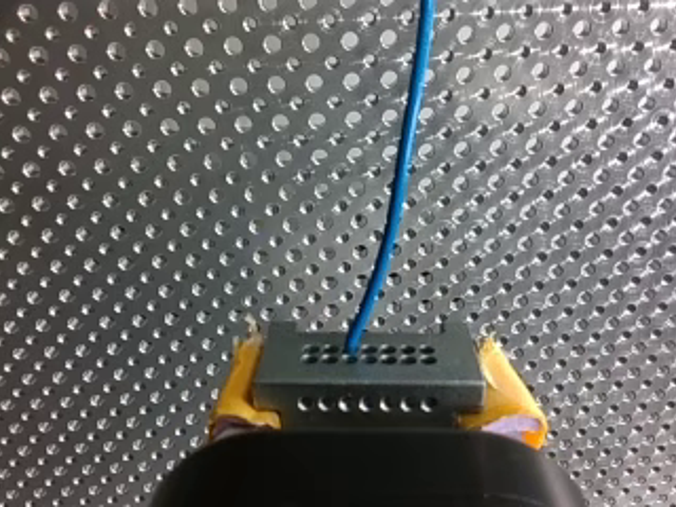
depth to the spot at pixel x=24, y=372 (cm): 42
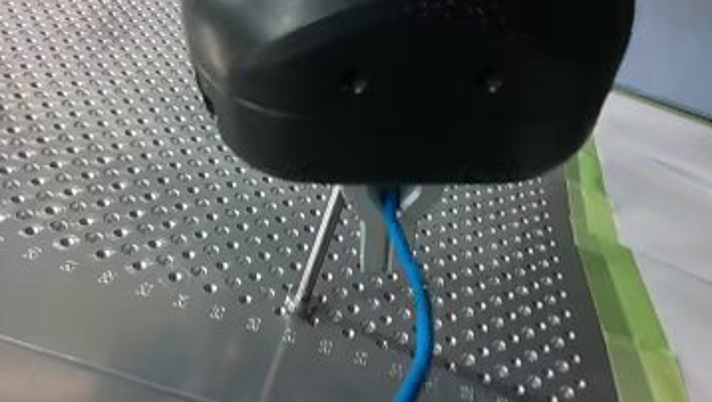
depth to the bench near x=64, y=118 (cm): 41
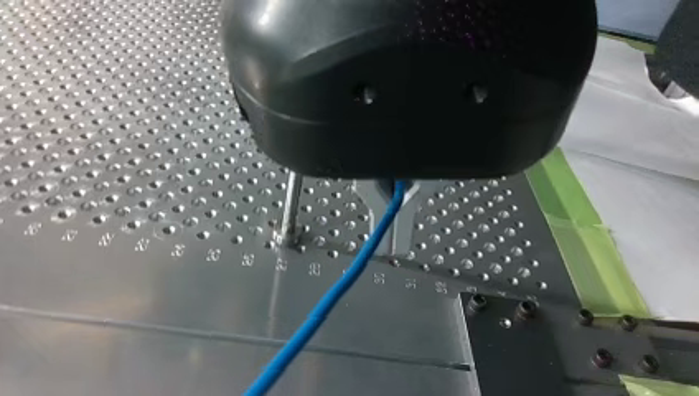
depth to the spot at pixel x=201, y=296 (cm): 27
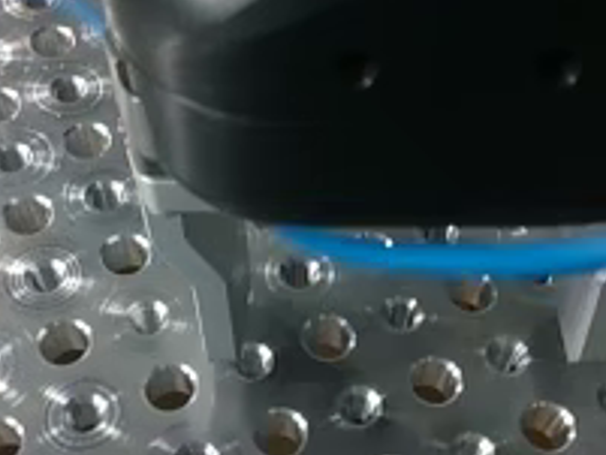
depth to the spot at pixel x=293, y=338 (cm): 16
